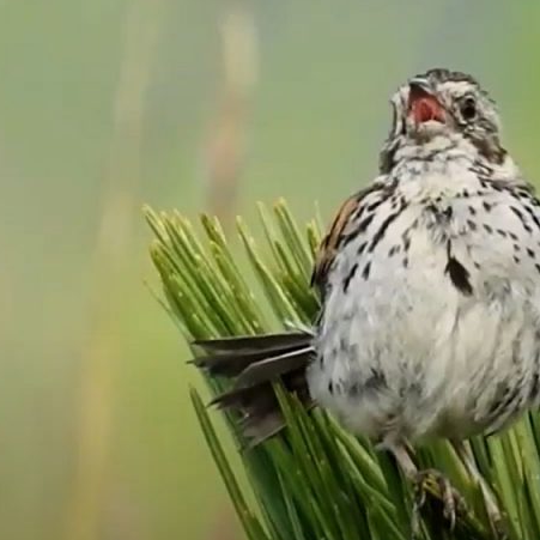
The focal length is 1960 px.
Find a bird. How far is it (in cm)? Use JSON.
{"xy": [423, 295], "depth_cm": 35.2}
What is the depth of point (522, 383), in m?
0.35
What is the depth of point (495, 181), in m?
0.38
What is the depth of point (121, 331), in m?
0.49
